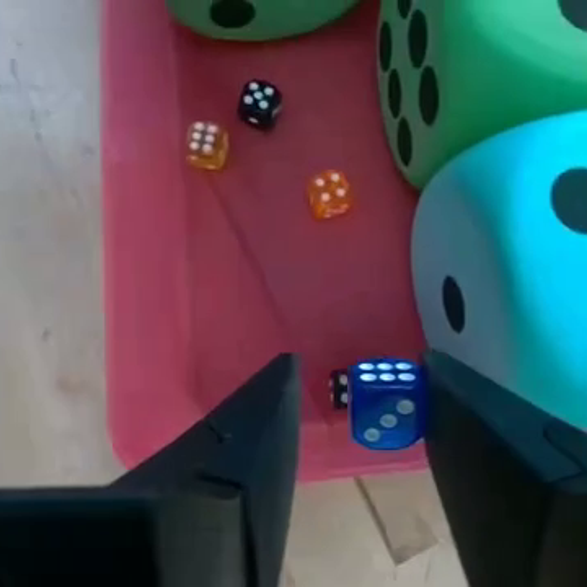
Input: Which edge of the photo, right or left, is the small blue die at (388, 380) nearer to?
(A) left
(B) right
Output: (B) right
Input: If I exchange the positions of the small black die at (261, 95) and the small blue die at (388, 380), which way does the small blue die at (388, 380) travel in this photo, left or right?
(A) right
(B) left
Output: (B) left
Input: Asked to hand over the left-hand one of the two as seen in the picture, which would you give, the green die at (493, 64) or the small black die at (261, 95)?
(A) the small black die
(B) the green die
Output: (A) the small black die
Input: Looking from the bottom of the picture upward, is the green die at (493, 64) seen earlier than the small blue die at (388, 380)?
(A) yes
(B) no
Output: (B) no
